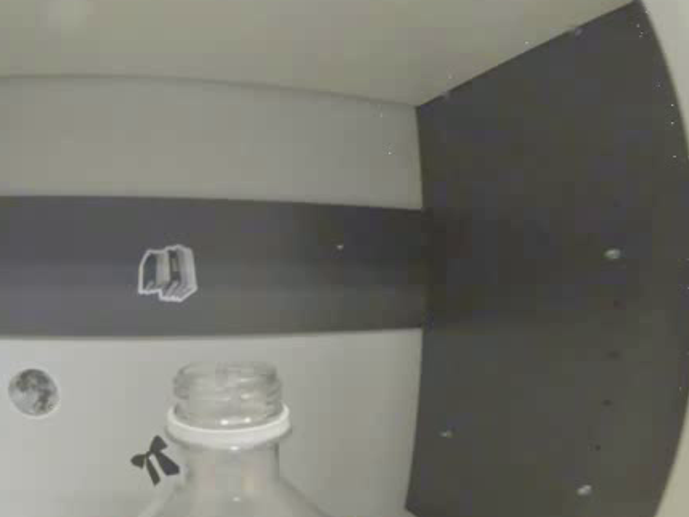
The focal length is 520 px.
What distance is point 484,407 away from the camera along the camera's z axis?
404 millimetres

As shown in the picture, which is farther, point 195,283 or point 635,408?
point 195,283

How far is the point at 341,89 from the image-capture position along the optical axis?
45.3 cm

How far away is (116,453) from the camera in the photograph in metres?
0.362

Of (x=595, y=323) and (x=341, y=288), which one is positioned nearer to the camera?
(x=595, y=323)

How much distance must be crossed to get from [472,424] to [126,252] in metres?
0.333

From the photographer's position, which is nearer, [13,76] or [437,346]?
[13,76]

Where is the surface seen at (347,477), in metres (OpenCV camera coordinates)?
(0.013, 0.238, 0.457)

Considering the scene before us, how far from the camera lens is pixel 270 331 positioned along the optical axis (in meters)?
0.426

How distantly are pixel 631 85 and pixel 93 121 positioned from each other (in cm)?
40.0

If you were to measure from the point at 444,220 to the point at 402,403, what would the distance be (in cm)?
20.2

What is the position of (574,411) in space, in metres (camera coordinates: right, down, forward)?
(0.164, 0.113, 0.315)

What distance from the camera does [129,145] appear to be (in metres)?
0.381

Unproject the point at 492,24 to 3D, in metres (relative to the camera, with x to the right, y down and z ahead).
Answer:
(0.116, -0.187, 0.326)

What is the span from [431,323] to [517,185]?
0.175m

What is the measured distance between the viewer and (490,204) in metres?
0.413

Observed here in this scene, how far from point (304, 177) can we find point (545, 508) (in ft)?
1.199

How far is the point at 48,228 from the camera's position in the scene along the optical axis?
349 mm

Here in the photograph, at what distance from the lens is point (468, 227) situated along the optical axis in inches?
17.38

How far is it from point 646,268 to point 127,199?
0.375m

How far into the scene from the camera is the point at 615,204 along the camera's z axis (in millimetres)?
296
